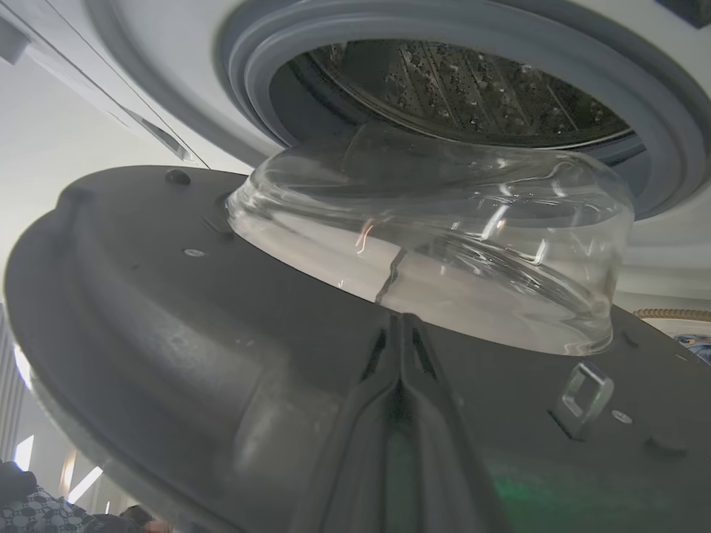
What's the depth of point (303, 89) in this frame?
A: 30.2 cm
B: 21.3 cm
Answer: A
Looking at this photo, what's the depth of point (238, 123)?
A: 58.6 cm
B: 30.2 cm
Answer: B
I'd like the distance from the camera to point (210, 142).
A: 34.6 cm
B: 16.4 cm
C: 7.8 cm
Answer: A
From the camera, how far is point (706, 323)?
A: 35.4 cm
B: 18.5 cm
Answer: A
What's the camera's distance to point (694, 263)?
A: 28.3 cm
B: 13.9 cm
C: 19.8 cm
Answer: A
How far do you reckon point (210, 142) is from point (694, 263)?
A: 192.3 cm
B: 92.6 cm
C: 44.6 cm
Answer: C
